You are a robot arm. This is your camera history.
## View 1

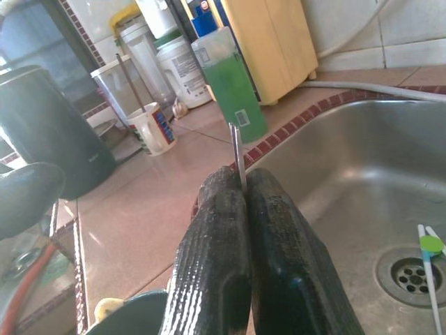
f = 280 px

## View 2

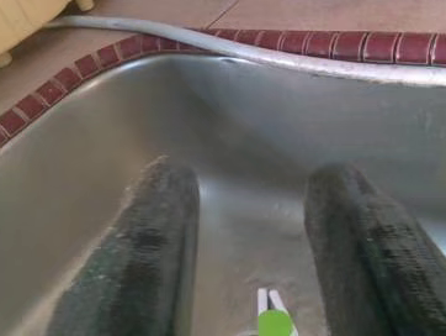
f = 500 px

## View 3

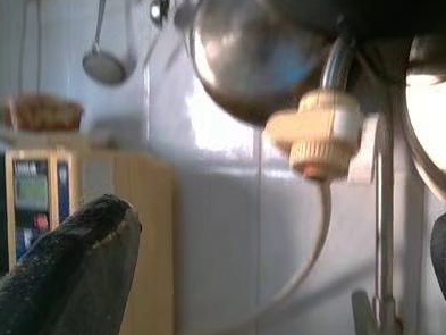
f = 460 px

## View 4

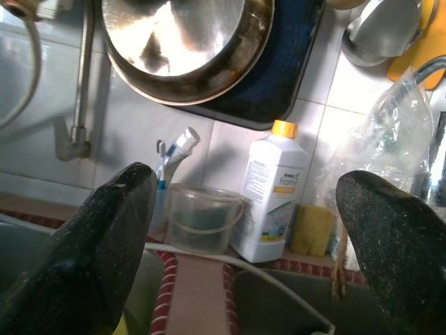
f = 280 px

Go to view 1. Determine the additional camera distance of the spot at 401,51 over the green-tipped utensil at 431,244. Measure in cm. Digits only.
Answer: 8.1
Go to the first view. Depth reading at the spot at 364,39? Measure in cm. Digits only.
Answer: 47.0
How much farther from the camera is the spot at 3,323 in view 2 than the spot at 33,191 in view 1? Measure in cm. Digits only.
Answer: 25.0
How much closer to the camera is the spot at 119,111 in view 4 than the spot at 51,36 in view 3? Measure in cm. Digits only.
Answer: 28.8
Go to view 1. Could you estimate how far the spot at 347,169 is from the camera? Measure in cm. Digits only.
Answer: 48.8
